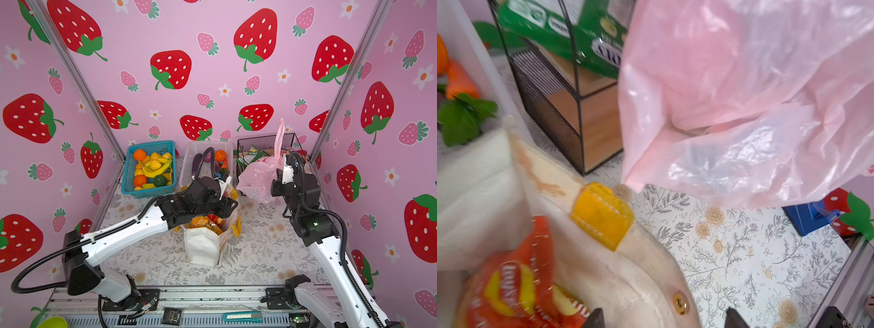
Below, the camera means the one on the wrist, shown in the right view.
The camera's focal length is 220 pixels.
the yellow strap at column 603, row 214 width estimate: 4 centimeters
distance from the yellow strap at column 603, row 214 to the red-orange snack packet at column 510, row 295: 8 centimeters
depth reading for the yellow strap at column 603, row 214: 15 centimeters
